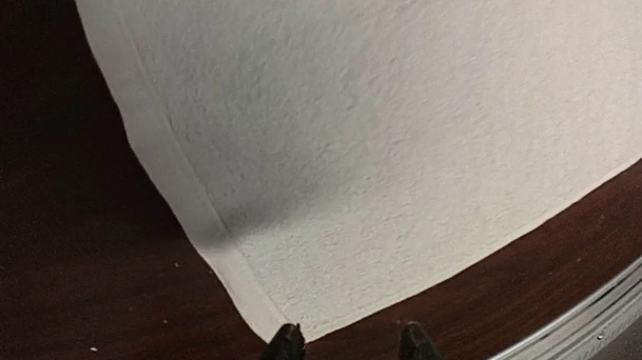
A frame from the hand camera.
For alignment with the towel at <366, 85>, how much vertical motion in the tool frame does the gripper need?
up by 6.0 cm
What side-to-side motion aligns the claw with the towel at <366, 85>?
right by 0.5 cm
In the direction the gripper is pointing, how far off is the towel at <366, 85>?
5.5 cm
